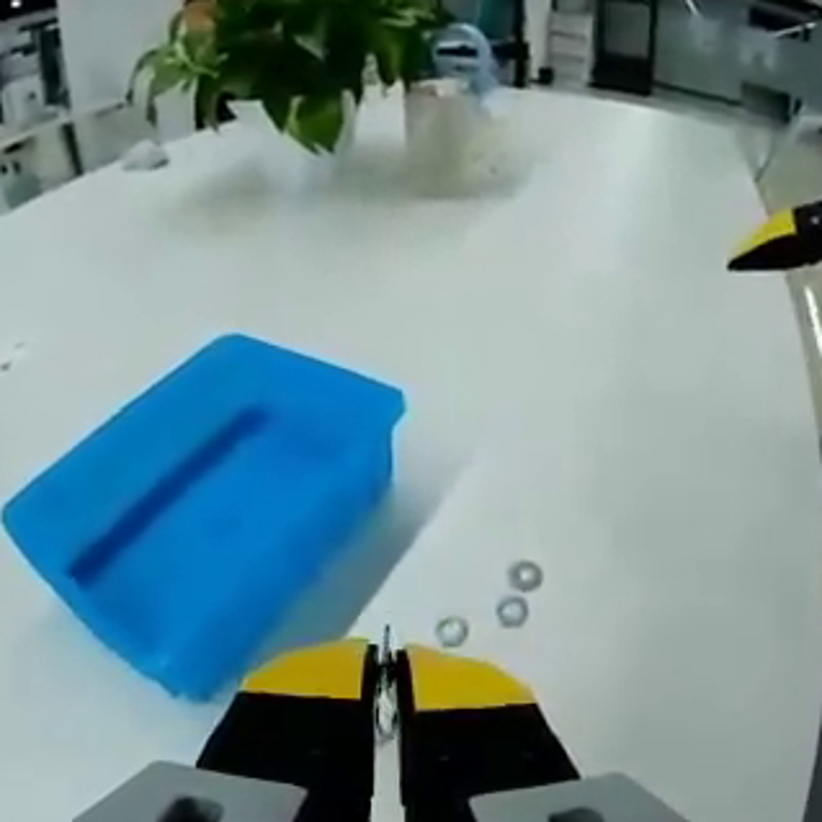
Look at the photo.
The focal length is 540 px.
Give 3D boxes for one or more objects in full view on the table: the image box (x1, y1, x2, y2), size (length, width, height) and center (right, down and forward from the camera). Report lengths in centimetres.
- blue plastic tray: [3, 335, 405, 698], [16.8, 12.7, 5.0], [-9.4, 4.3, 24.3] cm

